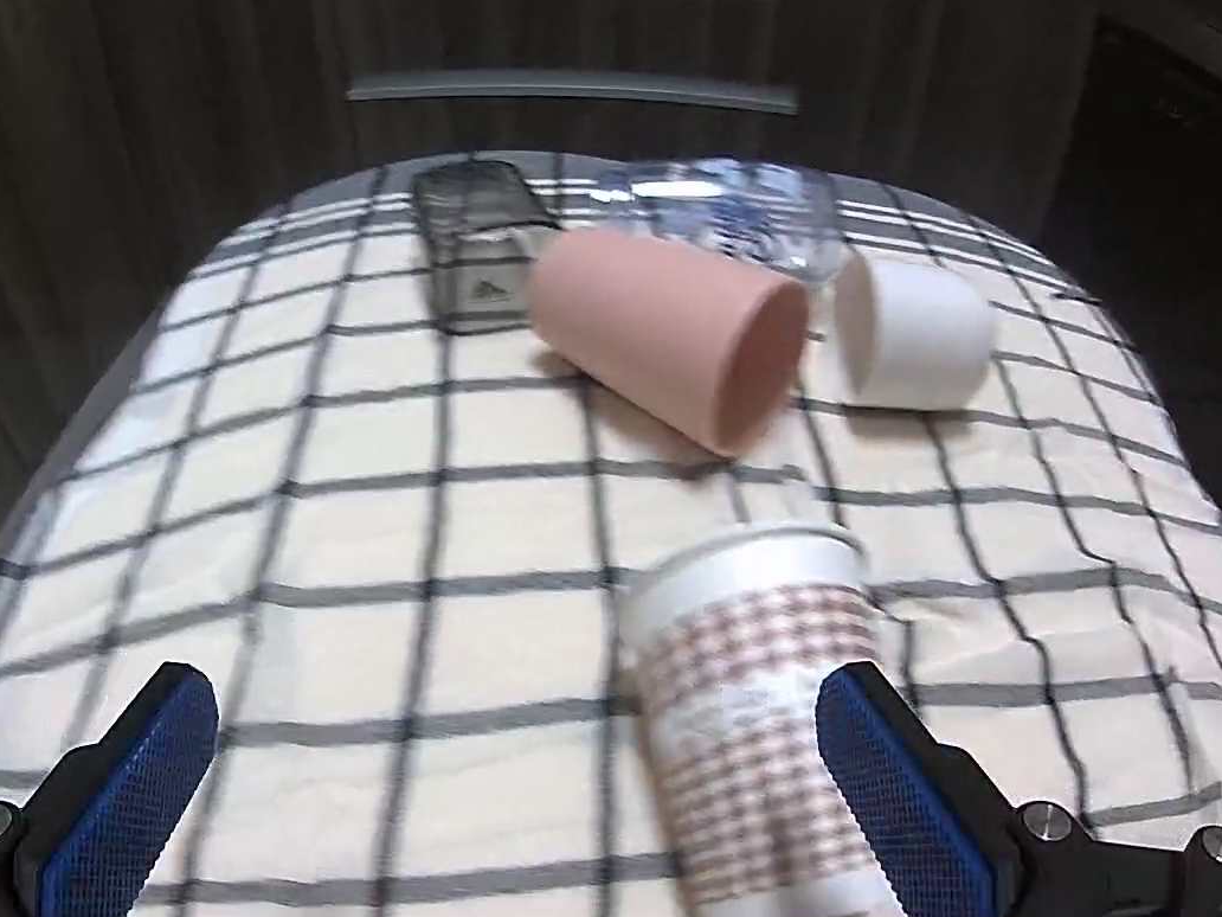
gripper aperture needed for the pink cup at (x=692, y=334)?
[a] 24.5 cm
[b] 3.4 cm
[c] 6.5 cm
[d] 12.6 cm
c
Next: overall length of the pink cup at (x=692, y=334).
[a] 11.8 cm
[b] 5.7 cm
a
which one closer to camera, the pink cup at (x=692, y=334) or the patterned paper cup at (x=738, y=628)?
[a] the pink cup
[b] the patterned paper cup
b
I want to know how far the white cup at (x=915, y=328) is from the camera.
[a] 25.7 cm
[b] 81.9 cm
[c] 55.7 cm
[d] 37.8 cm
a
